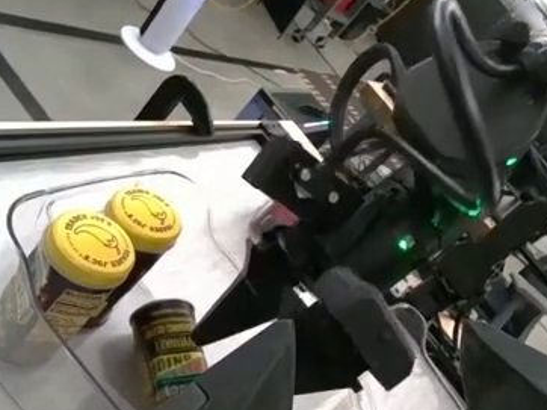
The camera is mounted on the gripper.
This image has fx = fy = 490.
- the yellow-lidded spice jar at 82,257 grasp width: 1.8 in.
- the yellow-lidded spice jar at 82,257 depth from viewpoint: 10.7 in.
